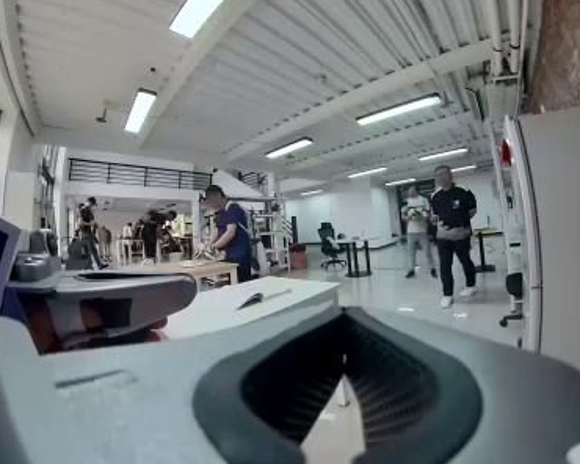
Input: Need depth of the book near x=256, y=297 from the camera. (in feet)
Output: about 3.6 feet
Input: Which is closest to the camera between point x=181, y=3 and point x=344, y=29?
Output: point x=181, y=3
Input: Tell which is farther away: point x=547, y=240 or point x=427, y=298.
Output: point x=427, y=298
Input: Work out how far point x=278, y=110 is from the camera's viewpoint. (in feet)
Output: about 11.3 feet
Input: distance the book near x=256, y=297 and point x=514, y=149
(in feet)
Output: about 4.6 feet
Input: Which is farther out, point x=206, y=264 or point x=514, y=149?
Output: point x=206, y=264
